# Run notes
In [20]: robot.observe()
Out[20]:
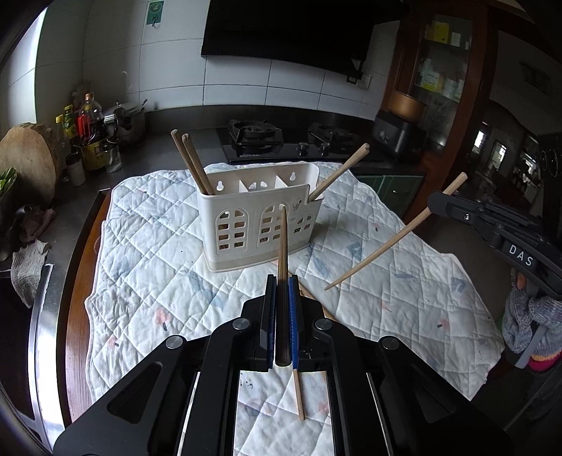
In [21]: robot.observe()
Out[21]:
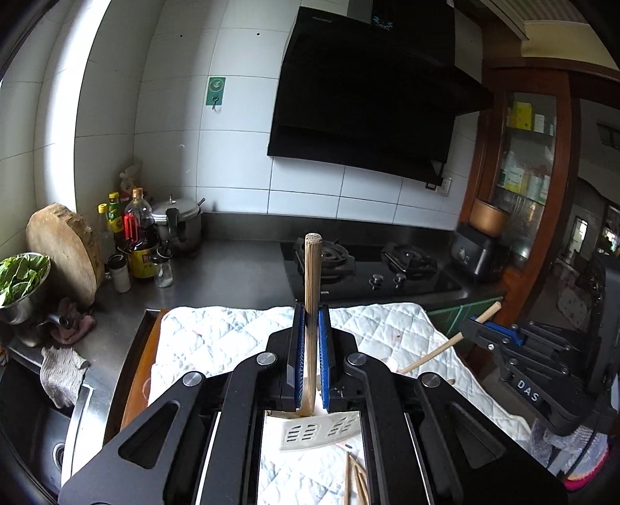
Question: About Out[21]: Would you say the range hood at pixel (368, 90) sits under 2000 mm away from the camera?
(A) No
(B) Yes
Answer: B

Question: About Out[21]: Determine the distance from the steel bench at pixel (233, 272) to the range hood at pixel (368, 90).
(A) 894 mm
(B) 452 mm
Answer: A

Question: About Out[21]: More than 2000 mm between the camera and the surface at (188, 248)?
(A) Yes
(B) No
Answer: B

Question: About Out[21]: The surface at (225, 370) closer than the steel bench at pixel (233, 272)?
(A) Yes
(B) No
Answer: A

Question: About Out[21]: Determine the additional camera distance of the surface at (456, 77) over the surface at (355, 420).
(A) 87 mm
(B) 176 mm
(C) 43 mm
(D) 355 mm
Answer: D

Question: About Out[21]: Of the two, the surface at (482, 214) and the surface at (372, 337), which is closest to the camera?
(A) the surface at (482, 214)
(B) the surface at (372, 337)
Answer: B

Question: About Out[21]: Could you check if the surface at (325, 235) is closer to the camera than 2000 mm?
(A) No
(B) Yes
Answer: B

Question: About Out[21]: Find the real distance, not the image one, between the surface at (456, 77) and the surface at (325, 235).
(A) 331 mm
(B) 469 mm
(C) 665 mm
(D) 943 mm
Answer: D

